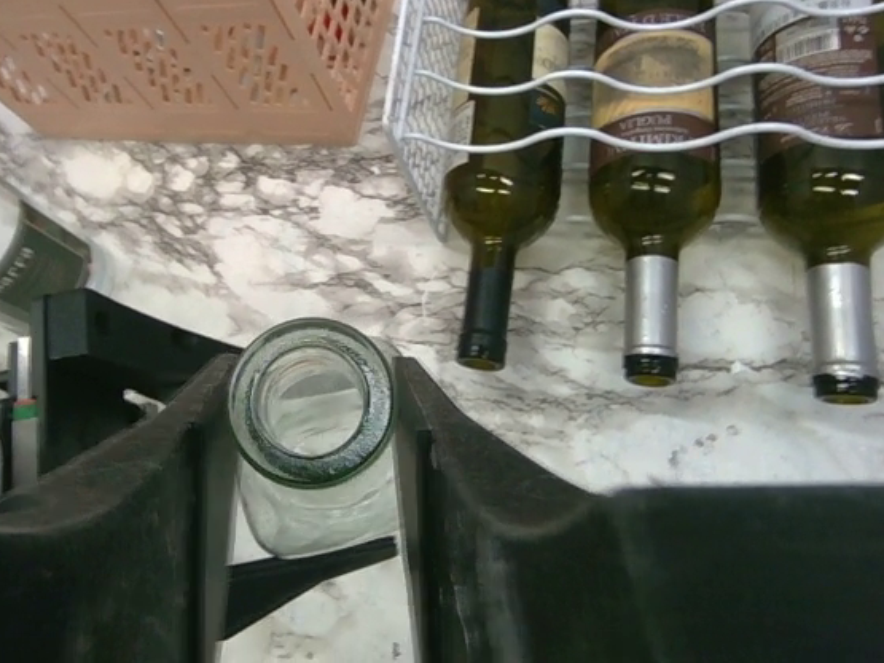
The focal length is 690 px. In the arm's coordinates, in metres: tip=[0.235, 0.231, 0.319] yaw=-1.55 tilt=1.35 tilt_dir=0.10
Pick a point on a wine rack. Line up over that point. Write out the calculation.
Wine rack: pixel (413, 72)
Spot straight below the gripper: (506, 535)
Error right in the picture ≈ -0.010 m
Error up in the picture ≈ 0.237 m
Picture right, in the arm's axes = (cos(yaw), sin(yaw)) = (cos(-1.55), sin(-1.55)) = (0.021, -1.000)
Picture up, in the arm's axes = (-sin(yaw), cos(yaw)) = (1.000, 0.021)
Move = error right × picture right + error up × picture up = -0.010 × (0.021, -1.000) + 0.237 × (1.000, 0.021) = (0.237, 0.015) m
Goal = tip + move = (0.235, 0.231) + (0.237, 0.015) = (0.472, 0.246) m
Distance to move = √(0.237² + 0.015²) = 0.237 m
Already lined up (within 0.02 m)? 0.237 ≥ 0.02, so no
